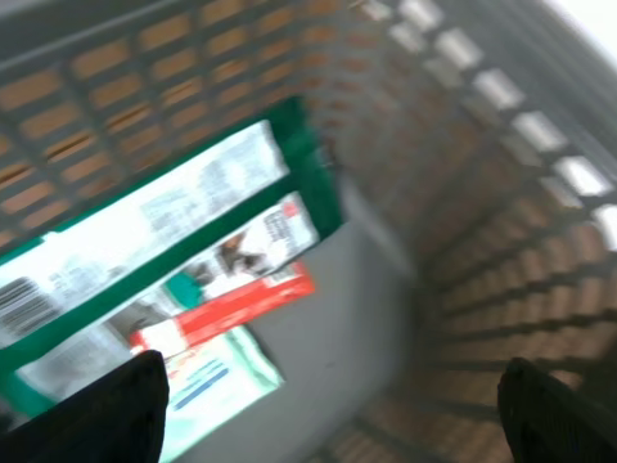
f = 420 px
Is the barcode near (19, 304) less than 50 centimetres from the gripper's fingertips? yep
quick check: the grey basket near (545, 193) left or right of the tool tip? right
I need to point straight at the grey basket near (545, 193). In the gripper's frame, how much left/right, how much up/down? 12.9 centimetres right and 2.0 centimetres down
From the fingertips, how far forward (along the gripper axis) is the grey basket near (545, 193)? 17.2 centimetres
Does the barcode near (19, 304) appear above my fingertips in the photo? yep
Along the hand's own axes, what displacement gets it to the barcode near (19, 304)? 20.7 centimetres left, 8.8 centimetres down and 14.9 centimetres forward
